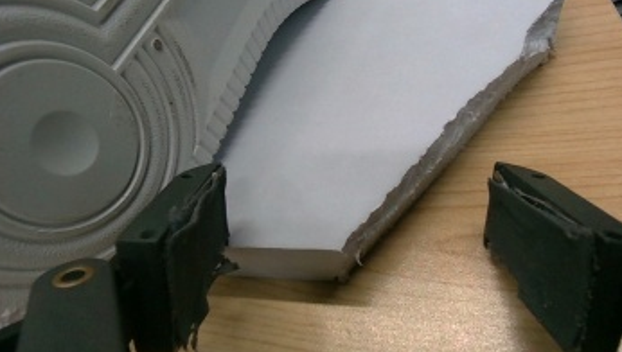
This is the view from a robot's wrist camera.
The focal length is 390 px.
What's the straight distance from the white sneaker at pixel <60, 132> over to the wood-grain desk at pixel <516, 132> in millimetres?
127 millimeters
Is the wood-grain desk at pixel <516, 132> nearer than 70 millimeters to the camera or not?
No
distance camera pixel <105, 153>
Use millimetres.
89 millimeters
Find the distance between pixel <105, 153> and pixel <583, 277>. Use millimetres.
96 millimeters
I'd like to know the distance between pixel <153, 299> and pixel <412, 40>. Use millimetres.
121 millimeters
